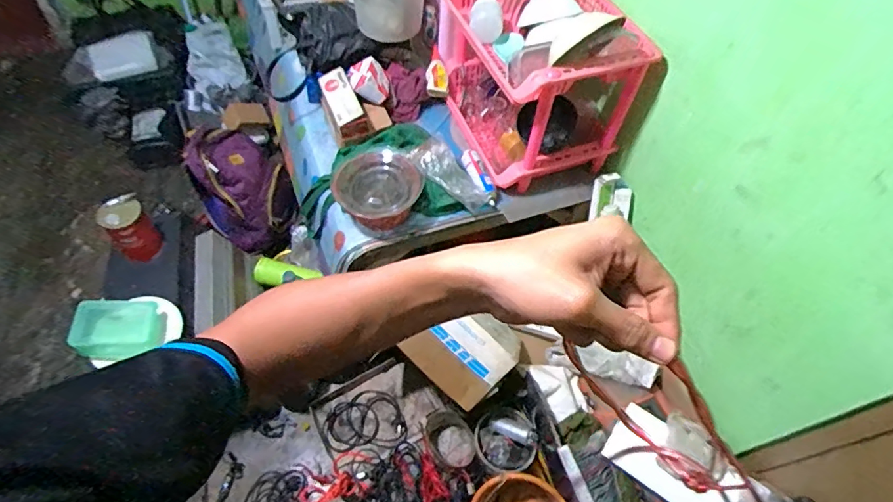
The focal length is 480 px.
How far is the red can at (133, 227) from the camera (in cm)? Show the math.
Endpoints: (110, 199), (150, 259)
Real size ≈ 19.4 cm
Apparent size = √((150 - 110)² + (259 - 199)²) = 72 px
Depth = focal length × real size / apparent size = 480 × 19.4 / 72 = 129.3 cm
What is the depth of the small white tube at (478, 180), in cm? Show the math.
Endpoints: (464, 150), (495, 205)
Real size ≈ 15.6 cm
Apparent size = √((495 - 464)² + (205 - 150)²) = 63 px
Depth = focal length × real size / apparent size = 480 × 15.6 / 63 = 118.9 cm
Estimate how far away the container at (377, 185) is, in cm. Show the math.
Endpoints: (330, 188), (423, 188)
Real size ≈ 21.7 cm
Apparent size = 423 - 330 = 93 px
Depth = focal length × real size / apparent size = 480 × 21.7 / 93 = 112.0 cm
